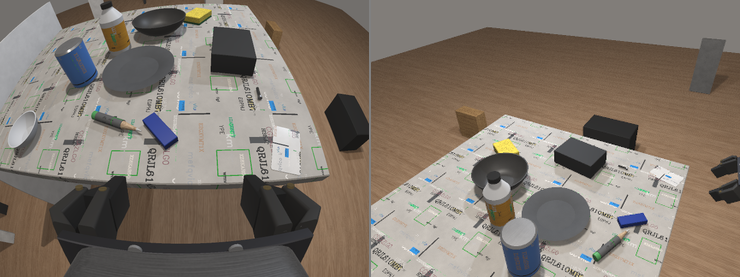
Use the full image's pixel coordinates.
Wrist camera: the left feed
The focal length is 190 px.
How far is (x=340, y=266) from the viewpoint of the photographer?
0.64 m

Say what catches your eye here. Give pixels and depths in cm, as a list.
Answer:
- plate (137,68): 40.7 cm
- can (76,62): 33.8 cm
- bolt (259,94): 33.6 cm
- bowl (23,130): 34.1 cm
- card (285,150): 27.8 cm
- marker (112,121): 31.3 cm

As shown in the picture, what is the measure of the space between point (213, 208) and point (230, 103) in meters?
0.75

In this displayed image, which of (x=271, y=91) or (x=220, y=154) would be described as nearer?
(x=220, y=154)

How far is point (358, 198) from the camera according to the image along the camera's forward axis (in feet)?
2.74

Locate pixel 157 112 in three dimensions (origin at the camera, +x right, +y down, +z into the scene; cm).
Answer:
(-5.1, -4.7, 33.7)

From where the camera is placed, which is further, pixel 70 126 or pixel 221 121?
pixel 70 126

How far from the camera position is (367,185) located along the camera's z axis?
0.86 m

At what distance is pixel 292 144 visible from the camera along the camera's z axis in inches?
11.14

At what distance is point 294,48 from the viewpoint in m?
1.68

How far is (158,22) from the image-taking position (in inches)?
20.76

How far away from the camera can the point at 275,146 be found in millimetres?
284

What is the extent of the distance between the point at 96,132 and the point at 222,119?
0.23 metres

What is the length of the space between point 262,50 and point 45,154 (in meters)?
0.57

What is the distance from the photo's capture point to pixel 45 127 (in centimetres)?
34.6

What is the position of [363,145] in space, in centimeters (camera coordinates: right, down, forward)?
(147.3, 5.7, 102.3)

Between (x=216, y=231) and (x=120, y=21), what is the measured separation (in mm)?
978

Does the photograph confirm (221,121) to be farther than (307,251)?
No
